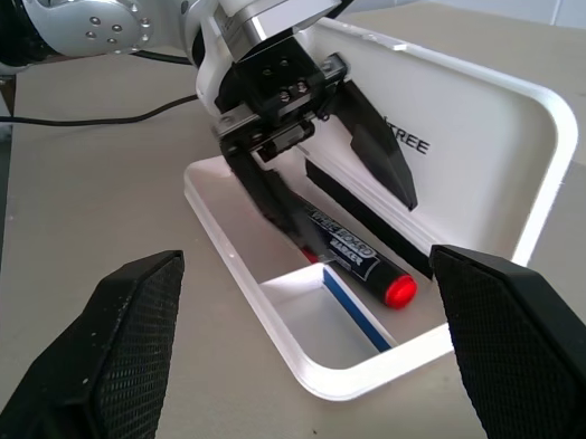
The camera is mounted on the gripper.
What's the camera's distance to the tray near (315,380)? Reply in plain English.
192 millimetres.

Give the depth of the spot at pixel (253,53) relative to the camera. Reply in plain English.
The depth is 210 millimetres.

Where along the depth axis is the spot at pixel (531,159), counting from the camera? Reply in plain English.
It's roughly 182 millimetres from the lens.

Which is the more distant of the spot at pixel (49,39) and the spot at pixel (330,425)? Reply in plain English.
I think the spot at pixel (49,39).

ok so the spot at pixel (46,30) and the spot at pixel (418,354), which one is further away from the camera in this shot
Reply in plain English.
I think the spot at pixel (46,30).

Could you estimate how far the spot at pixel (273,354) is from the camera? Reply in plain English.
217 millimetres or so.

Distance of the spot at pixel (330,425) relative to the spot at pixel (49,39)? Reply in plain English.
Roughly 267 millimetres.

